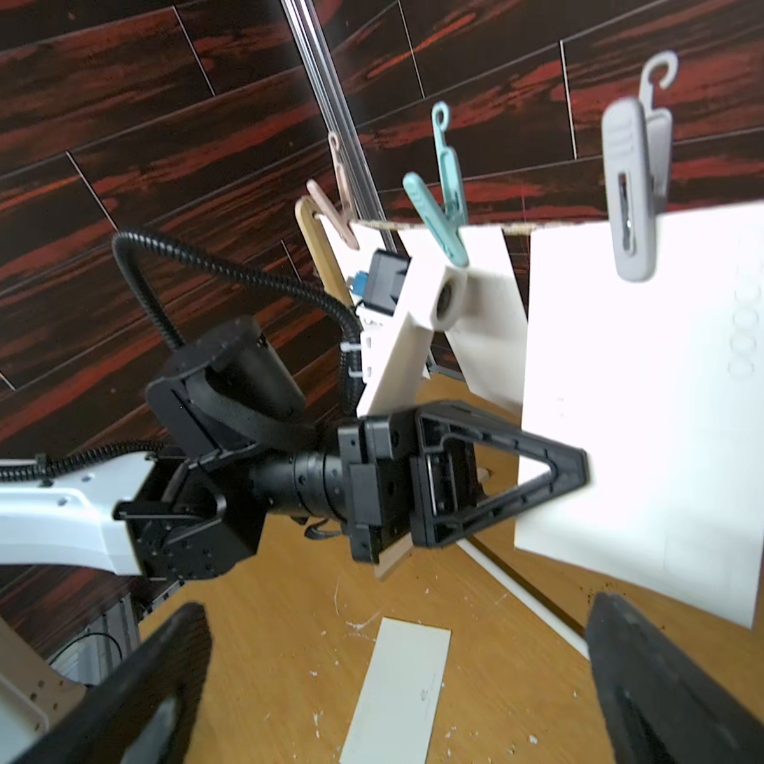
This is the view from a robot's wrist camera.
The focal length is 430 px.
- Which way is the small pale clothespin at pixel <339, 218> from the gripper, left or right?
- left
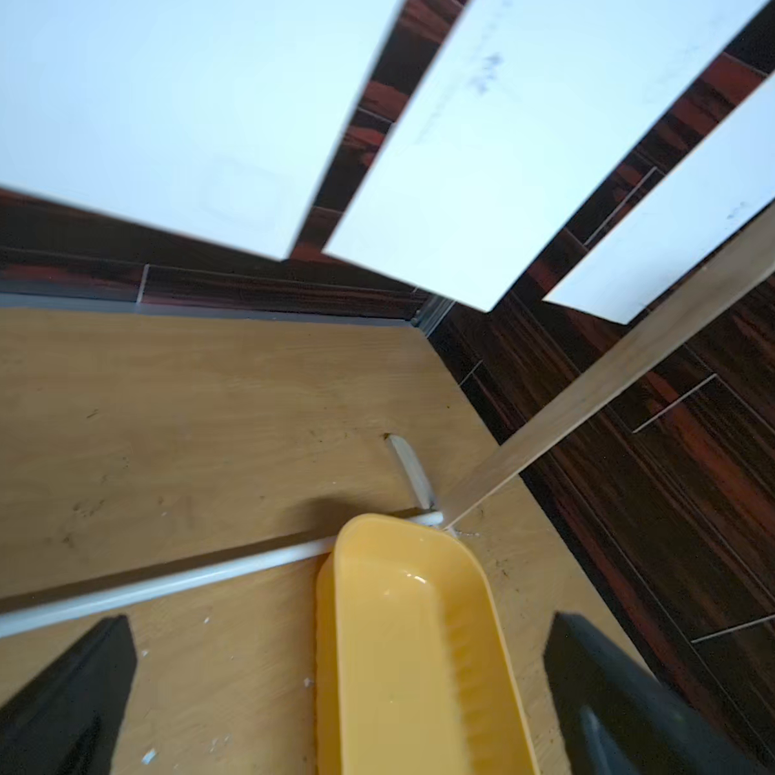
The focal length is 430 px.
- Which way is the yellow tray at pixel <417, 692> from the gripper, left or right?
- right
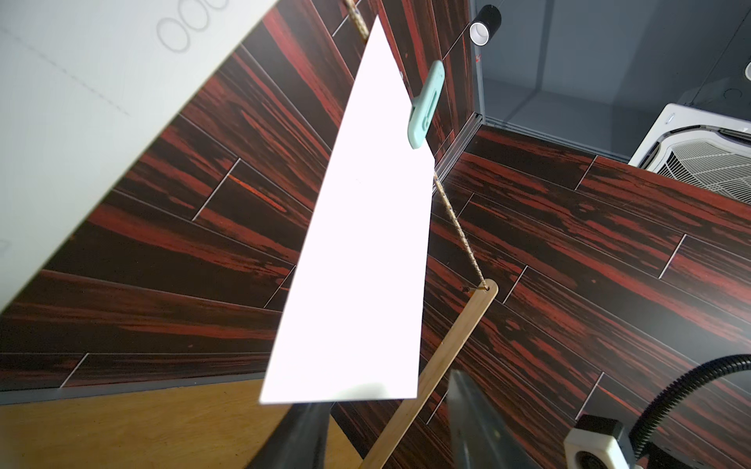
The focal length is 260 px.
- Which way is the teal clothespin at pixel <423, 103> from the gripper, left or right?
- right
